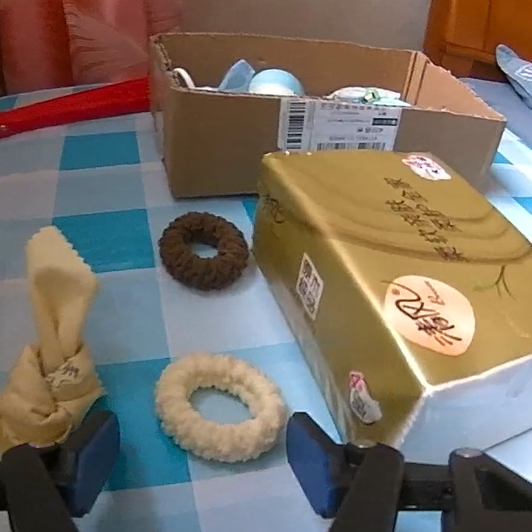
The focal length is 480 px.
Assess: is the brown scrunchie at pixel (197, 227) too wide for a finger spread of 2 centimetres?
yep
If the robot picked up the cardboard box at pixel (437, 332), which horizontal direction would it need to carry it to reach the brown scrunchie at pixel (197, 227)?
left
If the brown scrunchie at pixel (197, 227) stays put, which way does the knotted yellow cloth at pixel (53, 385) go to reach it, right or left?
right
In the photo, is the cream scrunchie at pixel (229, 443) further right or further left than the cardboard box at pixel (437, 332)?
left
With the brown scrunchie at pixel (197, 227) as the destination, does the cream scrunchie at pixel (229, 443) travel closer to the camera or farther from the camera?
farther
To be at the brown scrunchie at pixel (197, 227), must the cardboard box at pixel (437, 332) go farther from the camera or closer to it?
farther
The brown scrunchie at pixel (197, 227) stays where it is. Does the knotted yellow cloth at pixel (53, 385) need to move up or down in the image to get there?
up
